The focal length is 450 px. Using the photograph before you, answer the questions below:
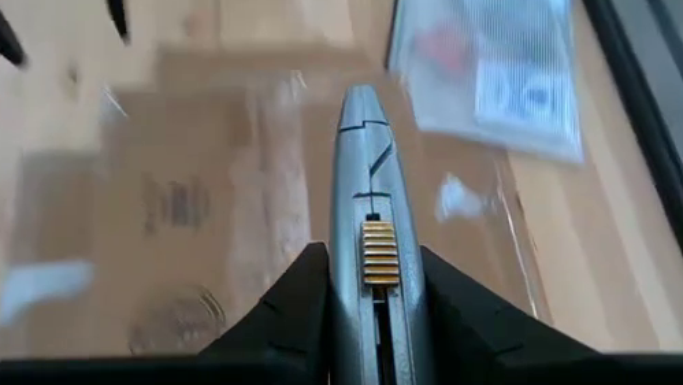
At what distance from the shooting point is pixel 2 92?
1.253ft

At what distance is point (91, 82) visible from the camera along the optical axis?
1.303ft

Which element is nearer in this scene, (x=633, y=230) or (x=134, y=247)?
(x=134, y=247)

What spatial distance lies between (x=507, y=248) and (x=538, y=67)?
0.628ft

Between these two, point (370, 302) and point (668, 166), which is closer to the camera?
point (370, 302)

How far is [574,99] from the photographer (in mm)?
446

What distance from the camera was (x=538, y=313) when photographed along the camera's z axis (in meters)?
0.38

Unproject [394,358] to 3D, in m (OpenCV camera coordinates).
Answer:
(0.009, 0.027, 0.073)

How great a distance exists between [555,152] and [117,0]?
386 mm

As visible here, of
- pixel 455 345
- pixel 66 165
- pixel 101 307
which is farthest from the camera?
pixel 66 165

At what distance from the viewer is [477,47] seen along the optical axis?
454mm

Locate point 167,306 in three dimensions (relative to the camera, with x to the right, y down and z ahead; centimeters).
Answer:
(-9.8, 6.4, 24.6)

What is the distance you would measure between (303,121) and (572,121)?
0.29 metres

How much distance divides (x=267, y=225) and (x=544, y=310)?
254 millimetres

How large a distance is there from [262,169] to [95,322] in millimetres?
129

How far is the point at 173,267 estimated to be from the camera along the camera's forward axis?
255 mm

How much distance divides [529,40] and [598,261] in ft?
0.75

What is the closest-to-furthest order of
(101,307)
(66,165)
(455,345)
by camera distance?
1. (455,345)
2. (101,307)
3. (66,165)

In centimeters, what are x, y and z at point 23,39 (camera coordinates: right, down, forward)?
(-30.0, -14.5, 40.4)

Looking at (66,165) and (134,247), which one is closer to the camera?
(134,247)

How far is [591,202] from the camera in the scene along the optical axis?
1.380 feet

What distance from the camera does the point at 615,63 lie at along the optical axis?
1.576ft

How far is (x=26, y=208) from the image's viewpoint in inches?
13.73
